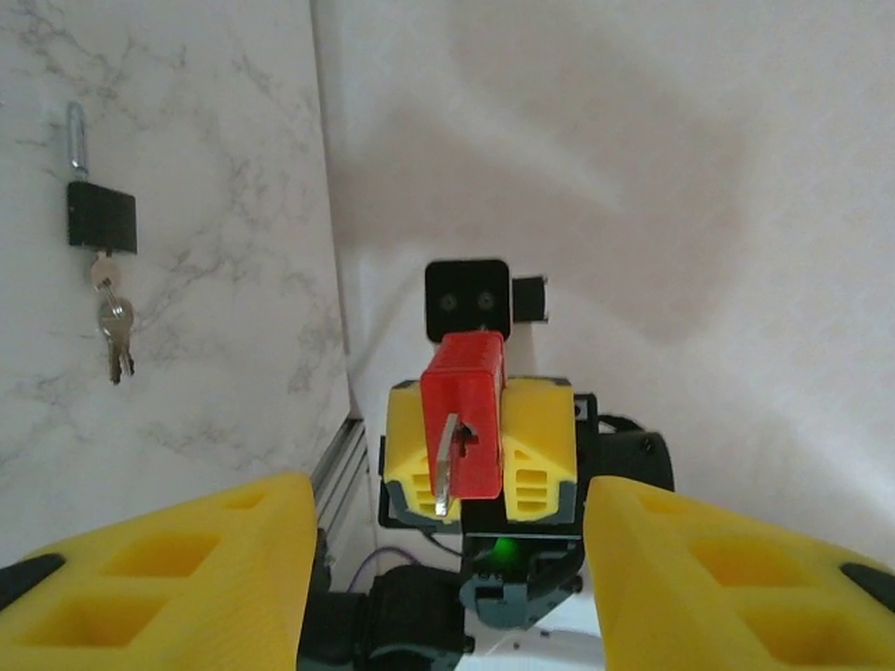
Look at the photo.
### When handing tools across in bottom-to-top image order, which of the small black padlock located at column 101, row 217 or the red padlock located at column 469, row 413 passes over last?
The small black padlock.

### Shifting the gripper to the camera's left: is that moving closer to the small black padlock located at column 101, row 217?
Yes.

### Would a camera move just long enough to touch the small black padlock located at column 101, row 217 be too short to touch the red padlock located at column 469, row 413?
No.

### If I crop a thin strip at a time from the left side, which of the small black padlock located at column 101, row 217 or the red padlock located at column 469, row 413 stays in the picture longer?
The red padlock.

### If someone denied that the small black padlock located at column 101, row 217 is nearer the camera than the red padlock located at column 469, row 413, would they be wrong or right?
Right.

